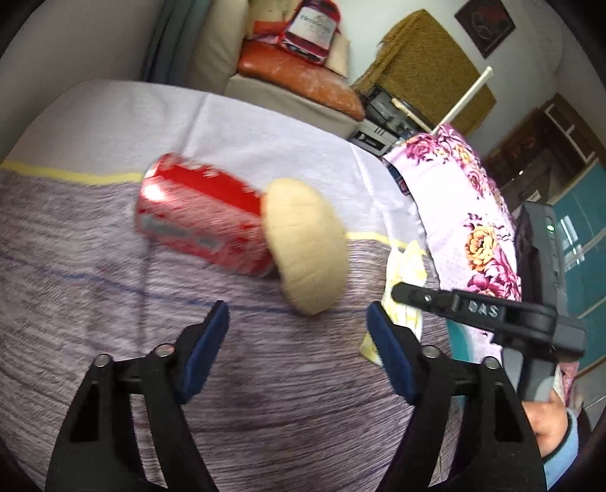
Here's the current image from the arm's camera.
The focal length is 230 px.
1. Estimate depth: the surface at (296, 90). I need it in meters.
0.797
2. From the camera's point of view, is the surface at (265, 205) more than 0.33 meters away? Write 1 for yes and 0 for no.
0
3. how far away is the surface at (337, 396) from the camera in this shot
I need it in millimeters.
153
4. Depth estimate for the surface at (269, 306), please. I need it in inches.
6.6
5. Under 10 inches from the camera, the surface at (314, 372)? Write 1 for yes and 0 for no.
1
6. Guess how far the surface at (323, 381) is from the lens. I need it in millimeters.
155
